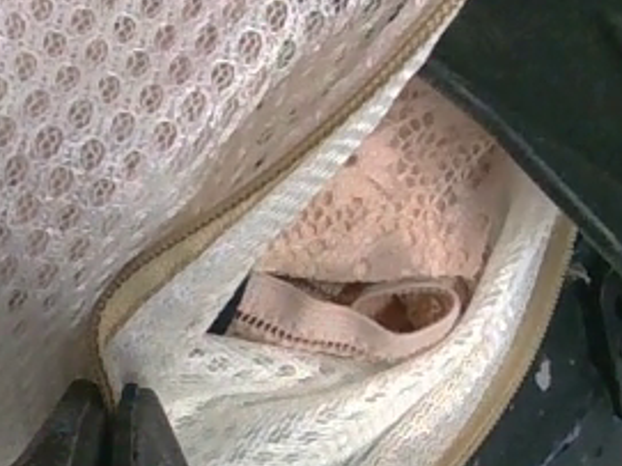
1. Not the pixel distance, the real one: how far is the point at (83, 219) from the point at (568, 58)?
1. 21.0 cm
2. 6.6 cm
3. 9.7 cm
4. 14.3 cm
2
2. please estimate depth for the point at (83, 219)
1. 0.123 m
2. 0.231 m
1
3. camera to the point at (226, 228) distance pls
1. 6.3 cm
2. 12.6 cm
2
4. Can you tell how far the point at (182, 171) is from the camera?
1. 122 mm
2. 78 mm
1
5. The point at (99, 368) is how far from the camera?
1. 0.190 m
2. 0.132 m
2
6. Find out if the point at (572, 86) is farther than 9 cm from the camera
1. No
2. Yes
2
